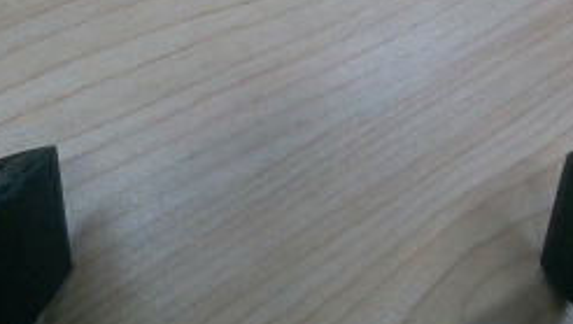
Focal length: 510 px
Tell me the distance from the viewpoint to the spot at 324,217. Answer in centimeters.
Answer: 10.2
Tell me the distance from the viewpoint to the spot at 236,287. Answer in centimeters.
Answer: 9.5
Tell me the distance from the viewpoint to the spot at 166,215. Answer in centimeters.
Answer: 10.0
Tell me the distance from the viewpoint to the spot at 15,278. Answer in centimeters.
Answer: 7.0
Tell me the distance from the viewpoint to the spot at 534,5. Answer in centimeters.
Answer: 12.7
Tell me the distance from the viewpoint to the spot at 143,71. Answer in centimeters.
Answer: 11.4
